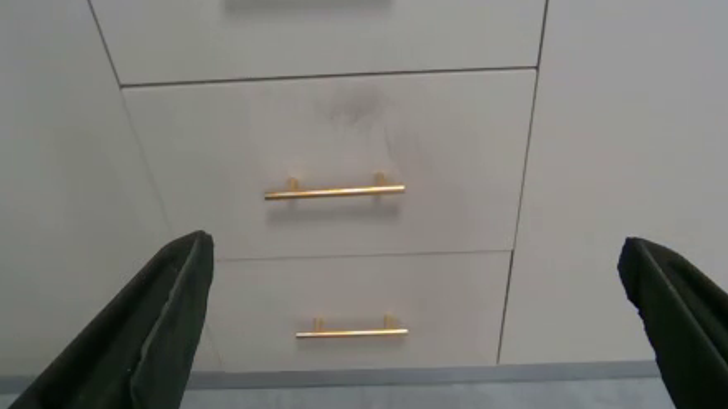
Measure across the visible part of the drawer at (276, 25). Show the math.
Physical span: about 38.9 cm
Opposite edges: (101, 25), (540, 25)
Apparent span = 540 - 101 = 439 px
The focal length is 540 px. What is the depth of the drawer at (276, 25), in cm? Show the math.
Depth = focal length * physical span / apparent span = 540 * 38.9 / 439 = 47.8 cm
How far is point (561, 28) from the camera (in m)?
0.478
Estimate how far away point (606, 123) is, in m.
0.539
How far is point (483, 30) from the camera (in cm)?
47.9
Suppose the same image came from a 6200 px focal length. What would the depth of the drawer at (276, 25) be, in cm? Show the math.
Depth = focal length * physical span / apparent span = 6200 * 38.9 / 439 = 549.4 cm
